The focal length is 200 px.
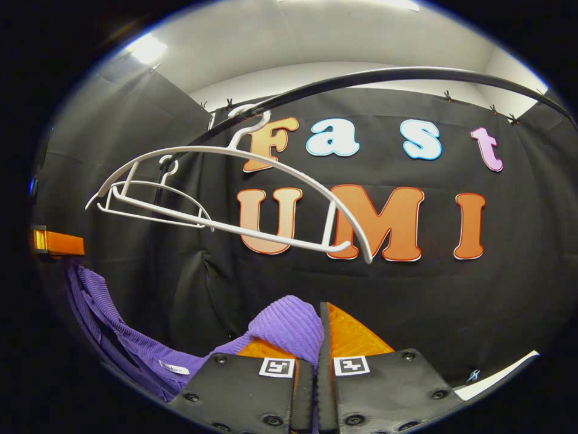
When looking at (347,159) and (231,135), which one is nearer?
(347,159)

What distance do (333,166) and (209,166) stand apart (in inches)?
28.19

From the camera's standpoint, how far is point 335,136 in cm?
79.6

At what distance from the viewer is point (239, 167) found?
37.94 inches

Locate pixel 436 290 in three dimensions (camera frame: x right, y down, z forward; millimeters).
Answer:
(589, 338, 558)

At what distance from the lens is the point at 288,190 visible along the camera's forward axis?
0.84 metres

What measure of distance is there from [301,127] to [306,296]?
0.90m

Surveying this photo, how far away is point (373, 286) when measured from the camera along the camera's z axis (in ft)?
2.18

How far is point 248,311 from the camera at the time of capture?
93.4cm

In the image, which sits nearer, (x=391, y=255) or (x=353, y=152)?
(x=391, y=255)

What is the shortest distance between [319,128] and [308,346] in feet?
3.09

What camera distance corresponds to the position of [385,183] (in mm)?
693

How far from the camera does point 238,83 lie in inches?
57.66

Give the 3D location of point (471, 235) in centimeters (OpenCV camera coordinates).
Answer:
(75.1, 8.5, 52.8)

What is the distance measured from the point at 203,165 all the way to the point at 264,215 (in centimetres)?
56.0

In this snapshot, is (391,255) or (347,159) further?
(347,159)

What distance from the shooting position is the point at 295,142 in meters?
0.86

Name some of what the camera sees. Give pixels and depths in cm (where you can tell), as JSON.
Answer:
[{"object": "black rail", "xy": [382, 77]}, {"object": "bare white hanger", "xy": [262, 199]}, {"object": "purple ribbed jacket", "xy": [286, 328], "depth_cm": 9.2}]
